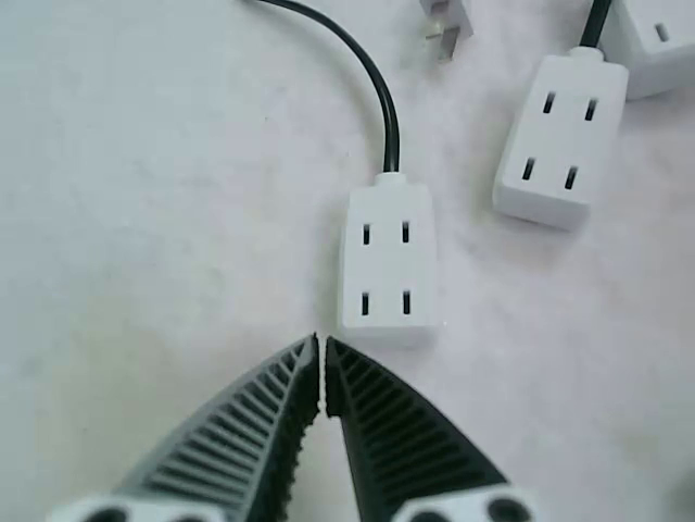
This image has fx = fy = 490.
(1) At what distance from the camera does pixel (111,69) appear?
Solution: 222 millimeters
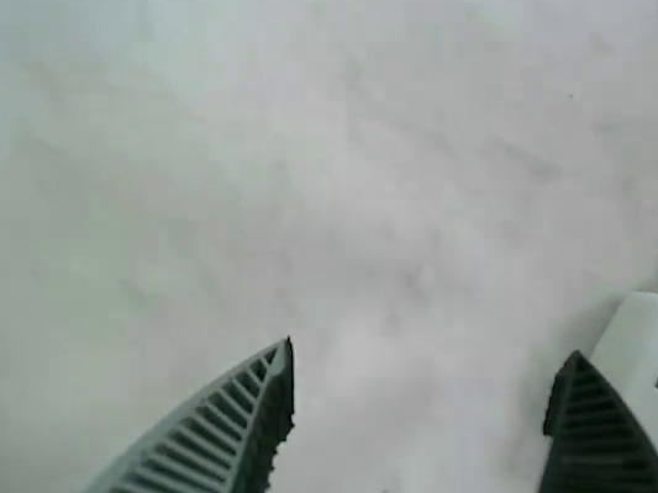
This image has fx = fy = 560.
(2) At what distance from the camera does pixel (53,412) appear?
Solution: 161 millimeters
